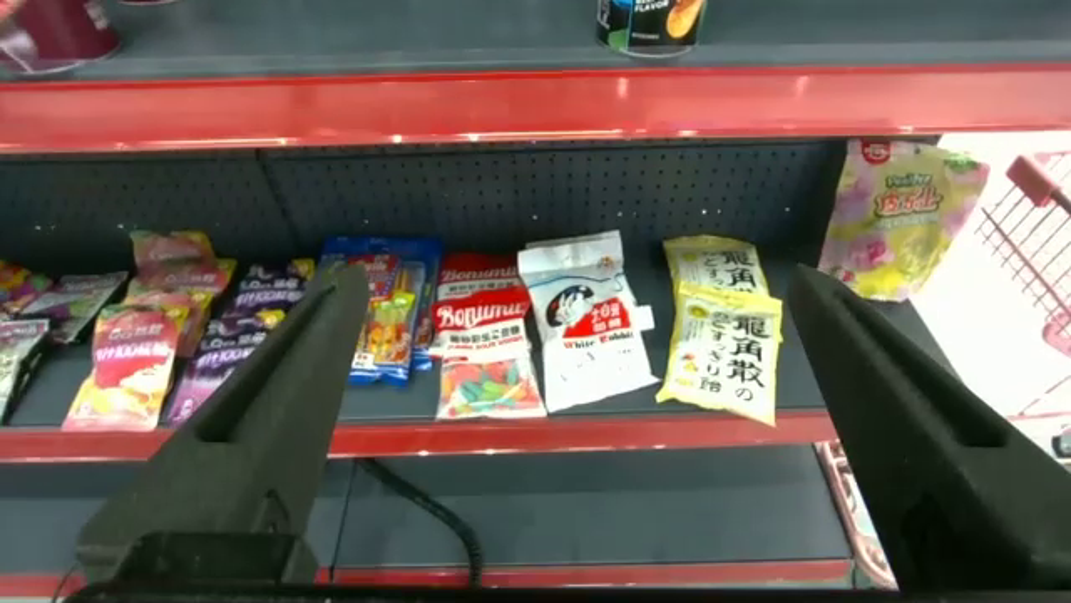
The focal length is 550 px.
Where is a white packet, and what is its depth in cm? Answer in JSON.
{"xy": [576, 319], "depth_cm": 68.3}
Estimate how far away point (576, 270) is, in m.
0.723
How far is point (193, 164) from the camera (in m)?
0.727
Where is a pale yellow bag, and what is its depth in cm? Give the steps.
Location: (906, 211)
Opposite edges: (834, 204), (956, 234)
Size in pixels = √((956 - 834)² + (234 - 204)²) = 126 px
Physical size ≈ 15.3 cm
Depth = focal length × physical size / size in pixels = 550 × 15.3 / 126 = 66.8 cm
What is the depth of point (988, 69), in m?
0.327
